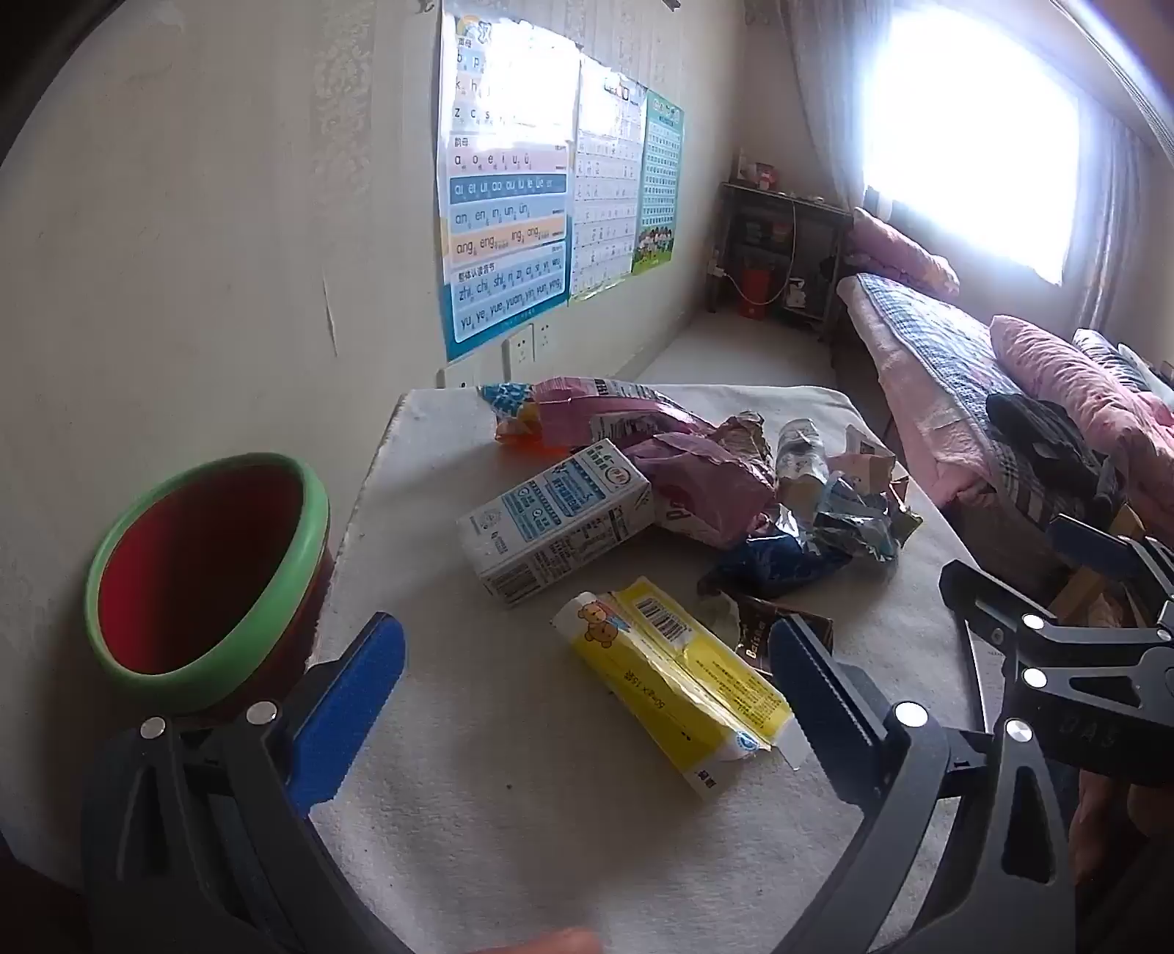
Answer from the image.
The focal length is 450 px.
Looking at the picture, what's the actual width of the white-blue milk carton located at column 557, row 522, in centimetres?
6.1 cm.

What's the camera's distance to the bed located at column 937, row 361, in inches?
24.7 in.

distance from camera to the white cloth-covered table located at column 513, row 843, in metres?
0.158 m.

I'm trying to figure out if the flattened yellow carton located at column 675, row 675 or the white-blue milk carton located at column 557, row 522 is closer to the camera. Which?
The flattened yellow carton.

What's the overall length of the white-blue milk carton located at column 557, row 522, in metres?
0.109 m.

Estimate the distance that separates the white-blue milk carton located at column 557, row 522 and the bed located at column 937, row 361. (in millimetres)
813 mm.

